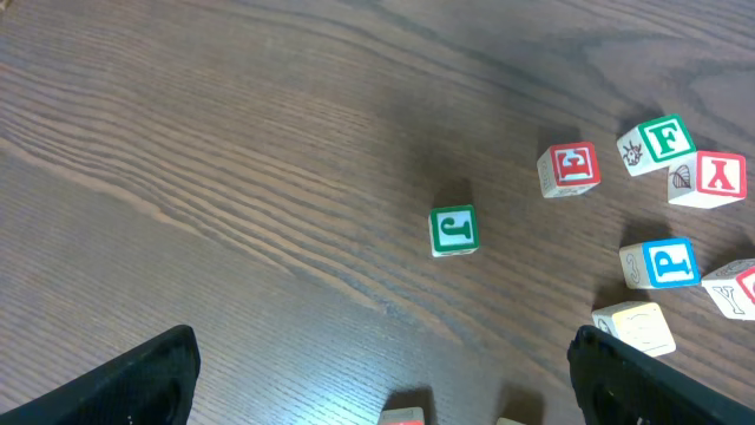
From the point of view of a person staring straight into this camera, is the cube near (656,142) toward their left or right? Format: JSON
=> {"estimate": "left"}
Measuring sideways from the cube near (656,142), which edge of the frame, left or right, could a ruler reach only in the longest distance? Format: JSON
=> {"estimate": "left"}
Should a person facing the camera turn left to look at the block near (568,163)? Format: JSON
=> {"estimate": "yes"}
